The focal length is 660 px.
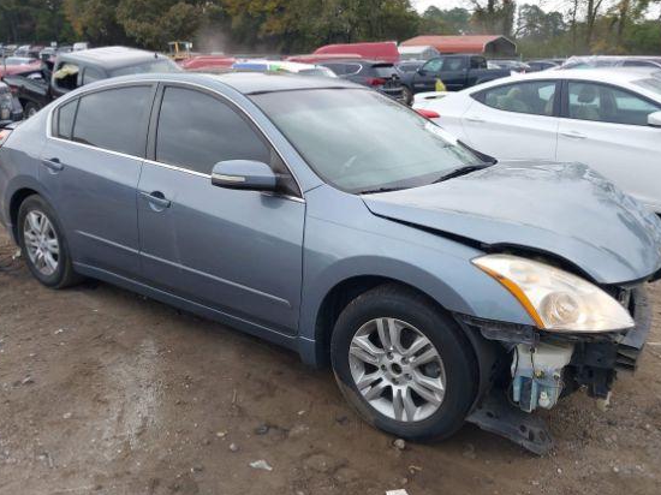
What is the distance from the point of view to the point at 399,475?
2.90 metres

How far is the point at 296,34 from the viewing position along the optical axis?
55.7 meters

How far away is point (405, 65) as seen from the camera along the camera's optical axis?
92.7ft

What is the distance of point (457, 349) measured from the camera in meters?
2.78

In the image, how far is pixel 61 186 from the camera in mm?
4544

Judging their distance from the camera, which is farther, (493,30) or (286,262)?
(493,30)

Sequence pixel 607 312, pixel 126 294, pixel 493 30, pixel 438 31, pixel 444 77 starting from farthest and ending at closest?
pixel 438 31
pixel 493 30
pixel 444 77
pixel 126 294
pixel 607 312

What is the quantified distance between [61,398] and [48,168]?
179 centimetres

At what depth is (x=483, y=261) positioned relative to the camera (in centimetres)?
275

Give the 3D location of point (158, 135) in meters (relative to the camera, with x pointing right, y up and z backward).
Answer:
(-1.04, 0.68, -4.04)

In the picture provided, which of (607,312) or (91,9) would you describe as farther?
(91,9)

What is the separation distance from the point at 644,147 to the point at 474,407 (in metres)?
4.51

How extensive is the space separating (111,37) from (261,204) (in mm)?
69456

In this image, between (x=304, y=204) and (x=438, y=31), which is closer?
(x=304, y=204)

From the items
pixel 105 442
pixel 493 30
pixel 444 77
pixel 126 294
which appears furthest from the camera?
pixel 493 30

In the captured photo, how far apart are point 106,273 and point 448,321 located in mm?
2588

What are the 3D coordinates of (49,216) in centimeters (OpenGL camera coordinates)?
(-199, 22, -476)

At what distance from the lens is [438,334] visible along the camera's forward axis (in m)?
2.82

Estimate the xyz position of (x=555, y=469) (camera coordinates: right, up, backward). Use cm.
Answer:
(100, -98, -292)

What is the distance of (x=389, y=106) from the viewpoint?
4370 millimetres

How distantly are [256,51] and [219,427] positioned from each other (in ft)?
194

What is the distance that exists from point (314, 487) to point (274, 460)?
27cm

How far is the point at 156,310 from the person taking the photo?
4.72 meters
